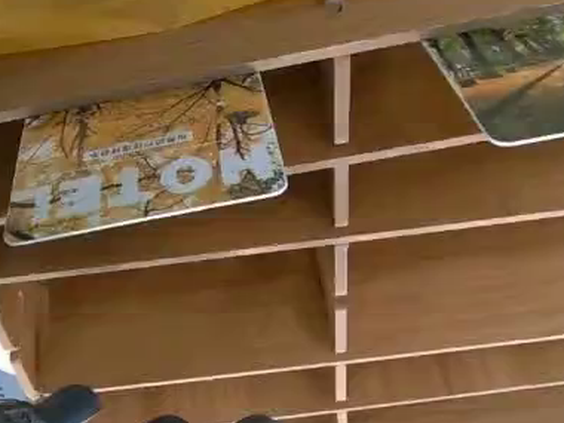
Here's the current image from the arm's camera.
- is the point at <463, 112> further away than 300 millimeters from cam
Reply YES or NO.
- NO
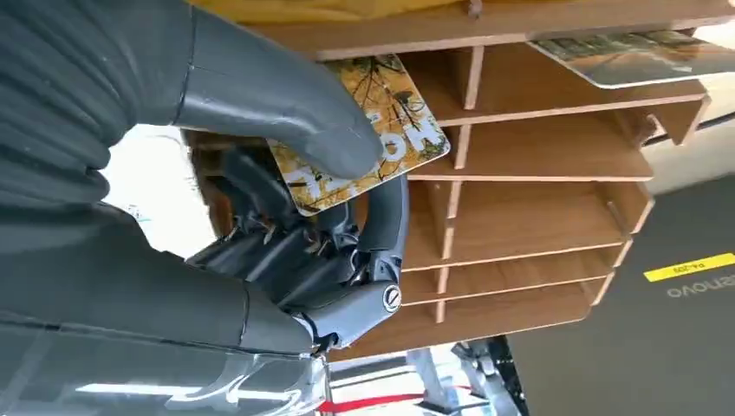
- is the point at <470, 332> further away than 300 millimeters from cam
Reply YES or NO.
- NO
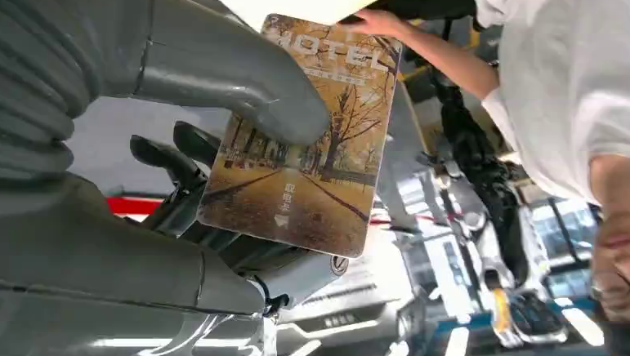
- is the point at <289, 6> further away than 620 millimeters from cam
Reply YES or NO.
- NO
